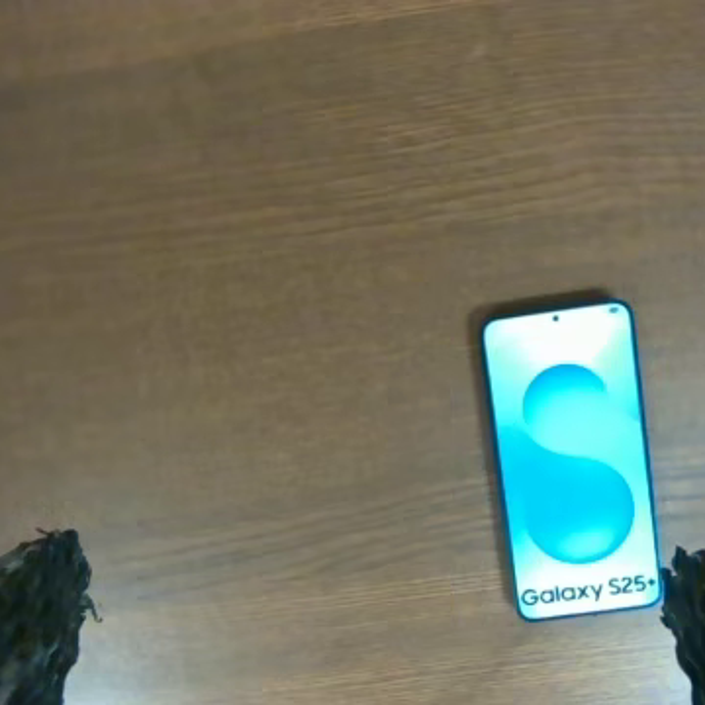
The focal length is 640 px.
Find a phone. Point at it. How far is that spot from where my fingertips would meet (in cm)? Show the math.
Where the fingertips would meet: pixel (382, 578), depth ≈ 9.5 cm
Phone: pixel (559, 353), depth ≈ 31.4 cm
Ahead = object depth − fingertip depth = 31.4 − 9.5 = 21.9 cm
Right of the fingertips ≈ 8.5 cm
Down from the fingertips ≈ -3.4 cm
Total distance = √(ahead² + right² + down²) = √(21.9² + 8.5² + (-3.4)²) = 23.7 cm
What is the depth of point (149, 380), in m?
0.327
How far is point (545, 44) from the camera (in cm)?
31.2
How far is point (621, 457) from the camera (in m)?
0.317
